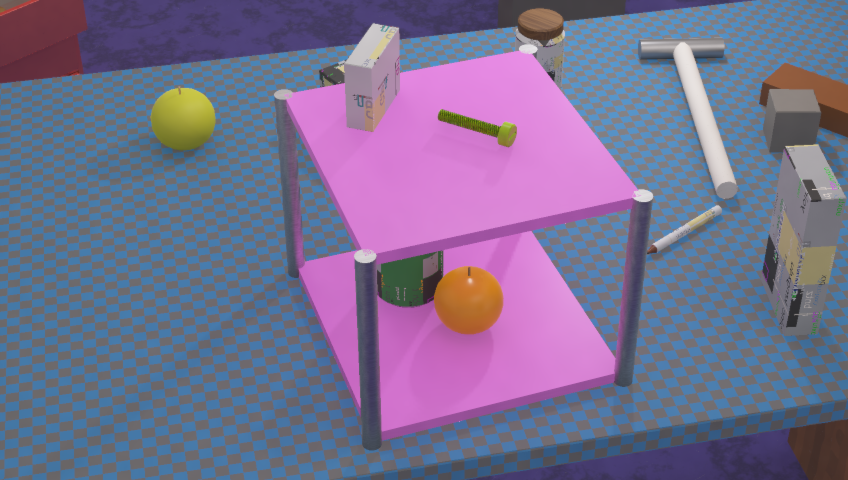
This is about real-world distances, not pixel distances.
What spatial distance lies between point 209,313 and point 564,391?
0.387 meters

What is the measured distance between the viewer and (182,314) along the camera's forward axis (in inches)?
61.89

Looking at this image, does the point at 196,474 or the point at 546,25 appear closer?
the point at 196,474

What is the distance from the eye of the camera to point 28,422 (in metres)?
1.447

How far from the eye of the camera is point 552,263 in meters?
1.617

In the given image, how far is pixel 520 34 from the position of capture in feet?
5.905

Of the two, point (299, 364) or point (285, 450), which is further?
point (299, 364)

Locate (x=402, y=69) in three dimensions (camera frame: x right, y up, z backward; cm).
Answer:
(-2.8, 22.5, -195.8)

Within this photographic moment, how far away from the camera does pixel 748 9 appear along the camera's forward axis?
2080 mm

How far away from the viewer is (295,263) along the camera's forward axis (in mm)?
1607

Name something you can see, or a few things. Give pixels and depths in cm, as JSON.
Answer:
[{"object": "block", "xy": [791, 118], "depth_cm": 177.1}, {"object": "box", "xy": [372, 77], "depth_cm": 139.4}]

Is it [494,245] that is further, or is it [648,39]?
[648,39]

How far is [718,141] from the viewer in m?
1.779

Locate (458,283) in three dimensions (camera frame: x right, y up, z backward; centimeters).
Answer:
(3.5, -4.4, -149.2)

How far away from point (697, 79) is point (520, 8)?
185.5cm

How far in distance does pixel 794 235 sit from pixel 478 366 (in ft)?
1.124

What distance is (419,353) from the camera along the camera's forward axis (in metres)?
1.504

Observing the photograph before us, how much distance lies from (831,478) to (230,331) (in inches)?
54.37
